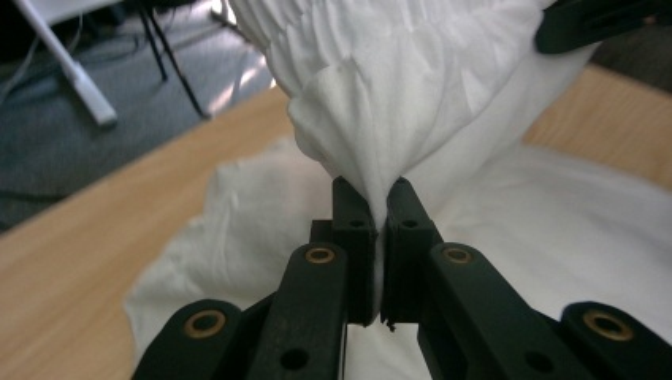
The distance between the camera and pixel 389,103 comes out to ten centimetres.
The distance between the camera and pixel 449,29 comes out to fourteen centimetres.
The distance between the camera and pixel 124,157 comes out to one hundred twenty-four centimetres.
